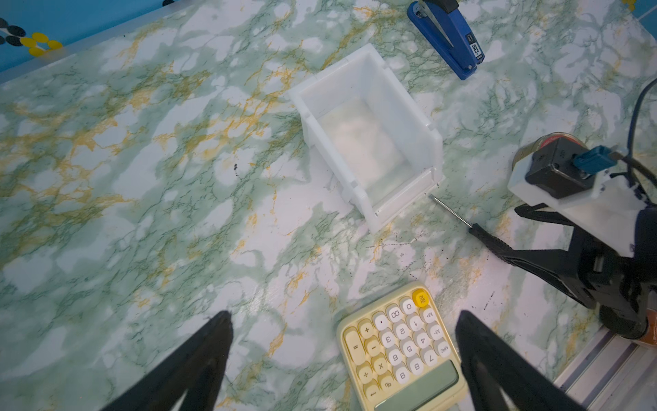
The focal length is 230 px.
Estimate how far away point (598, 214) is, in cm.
18.2
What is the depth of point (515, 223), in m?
0.336
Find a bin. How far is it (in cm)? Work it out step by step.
Position in the image: (320, 142)
Edge pixels: (325, 68), (415, 200)
Apparent size = sqrt((415 - 325)^2 + (200 - 68)^2) = 160 px
Actual size: about 18.3 cm
Distance = focal length * actual size / apparent size = 230 * 18.3 / 160 = 26.3 cm
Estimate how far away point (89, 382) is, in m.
0.246
